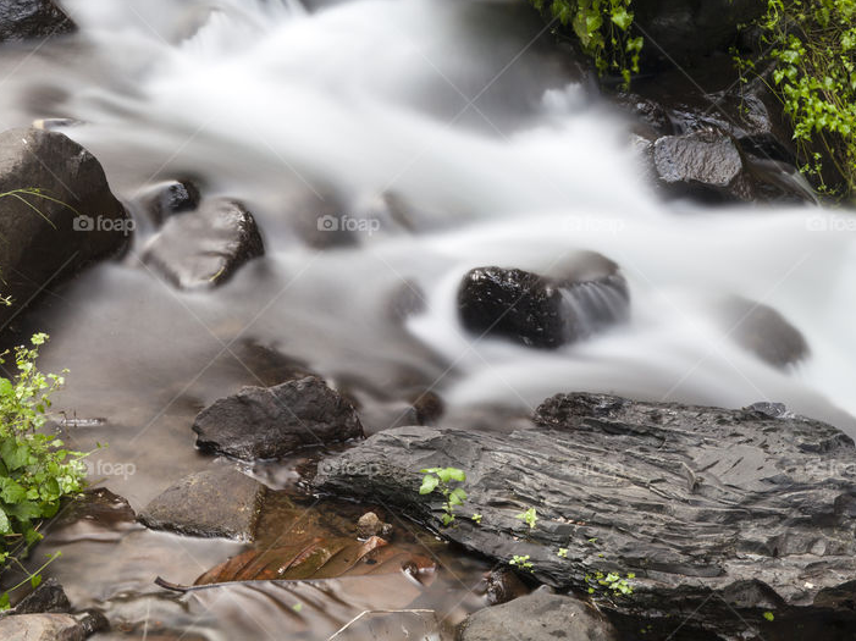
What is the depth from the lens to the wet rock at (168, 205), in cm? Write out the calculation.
Opposite edges: (146, 212), (199, 188)
Actual size across the line of sight ≈ 35.1 cm
Apparent size = √((199 - 146)² + (212 - 188)²) = 58 px
Focal length ≈ 930 px
Depth = focal length × actual size / apparent size = 930 × 35.1 / 58 = 562.8 cm
